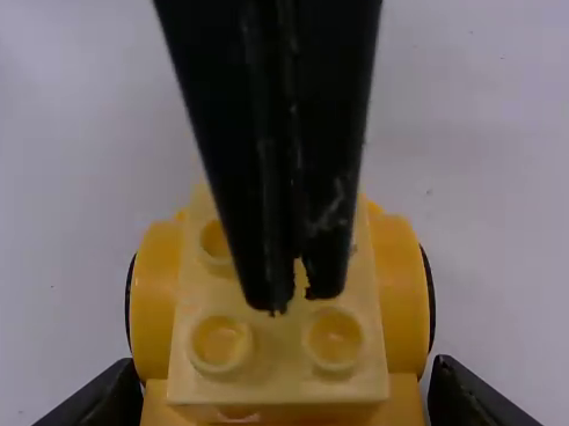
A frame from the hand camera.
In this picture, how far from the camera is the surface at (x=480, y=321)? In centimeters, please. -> Approximately 11.5 centimeters
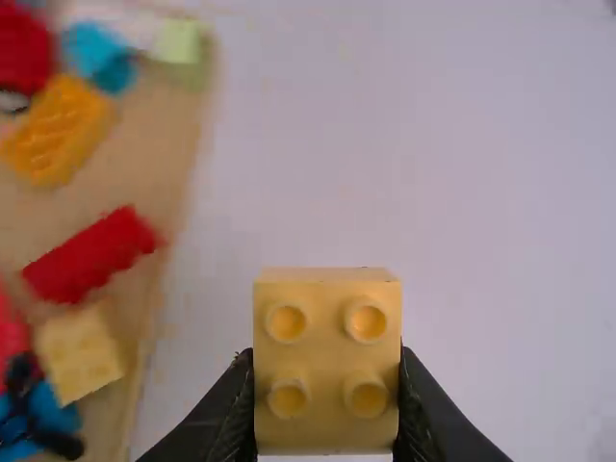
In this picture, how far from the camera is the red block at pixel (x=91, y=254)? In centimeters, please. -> Approximately 20.9 centimeters
